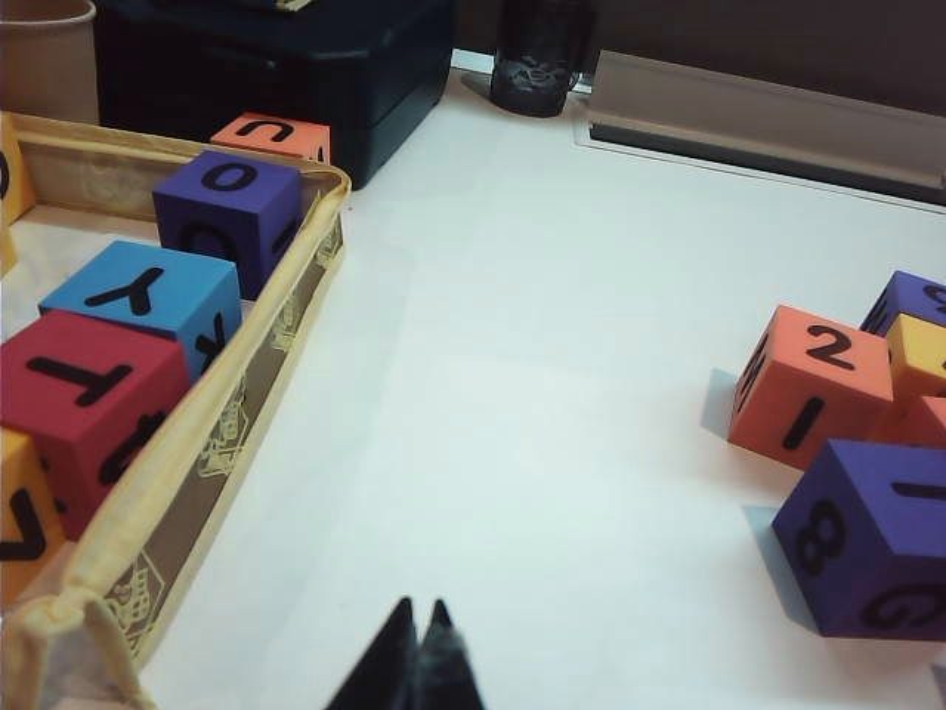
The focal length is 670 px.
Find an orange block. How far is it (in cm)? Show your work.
Location: (813, 385)
Opposite edges: (790, 465), (837, 322)
Apparent span = √((837 − 790)² + (465 − 322)²) = 151 px
True span ≈ 6.9 cm
Distance from the camera = focal length × true span / apparent span = 670 × 6.9 / 151 = 30.6 cm
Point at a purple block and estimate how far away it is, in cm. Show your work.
Location: (859, 525)
Opposite edges: (859, 443), (859, 636)
Apparent span = 636 − 443 = 193 px
True span ≈ 6.8 cm
Distance from the camera = focal length × true span / apparent span = 670 × 6.8 / 193 = 23.6 cm
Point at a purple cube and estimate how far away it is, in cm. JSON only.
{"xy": [914, 296], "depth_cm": 35.0}
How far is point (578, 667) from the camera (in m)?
0.216
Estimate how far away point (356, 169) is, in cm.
44.1
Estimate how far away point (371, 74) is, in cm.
41.4
